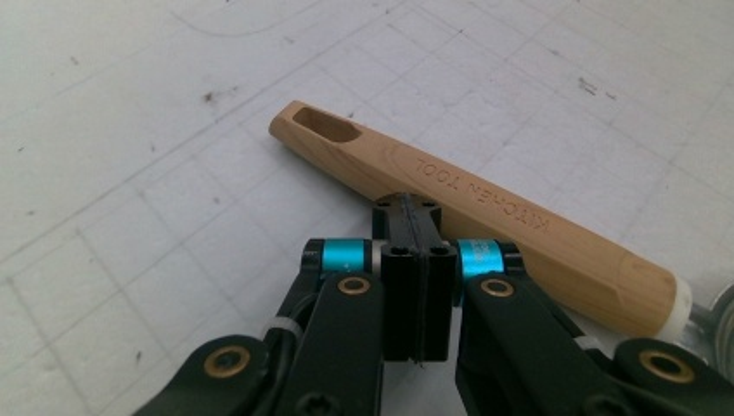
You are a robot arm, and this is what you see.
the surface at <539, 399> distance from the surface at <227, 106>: 131mm
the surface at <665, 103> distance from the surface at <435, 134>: 96mm
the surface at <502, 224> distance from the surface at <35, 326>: 126mm
